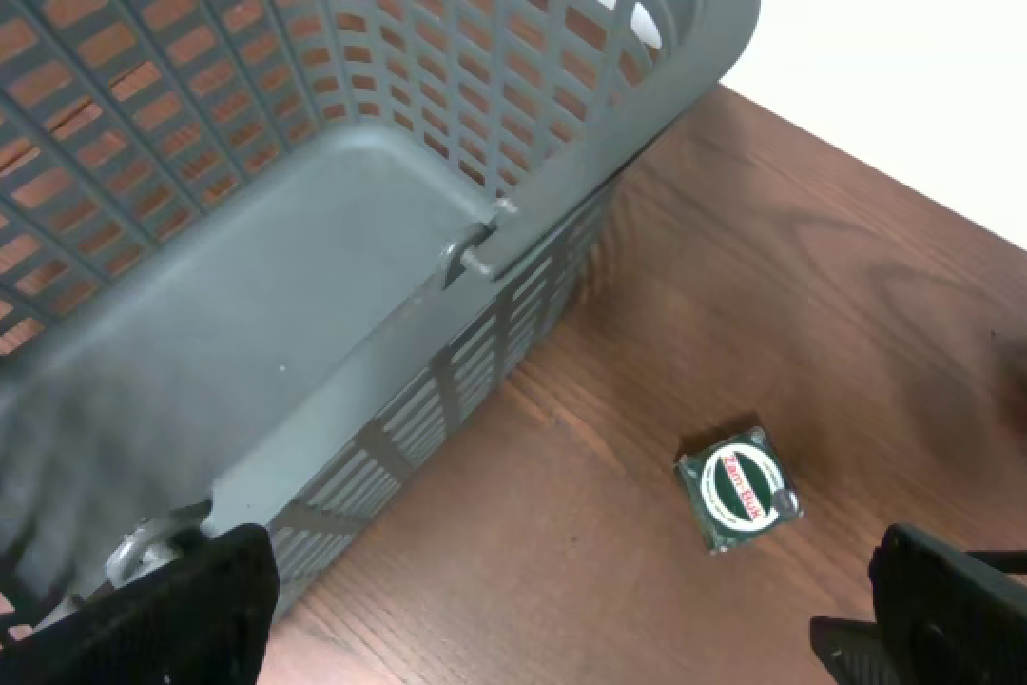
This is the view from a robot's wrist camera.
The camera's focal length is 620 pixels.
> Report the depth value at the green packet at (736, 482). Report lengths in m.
0.402m.
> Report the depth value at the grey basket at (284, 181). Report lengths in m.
0.471m.
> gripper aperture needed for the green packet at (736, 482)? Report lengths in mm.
66mm.
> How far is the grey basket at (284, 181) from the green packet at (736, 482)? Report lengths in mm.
397mm.
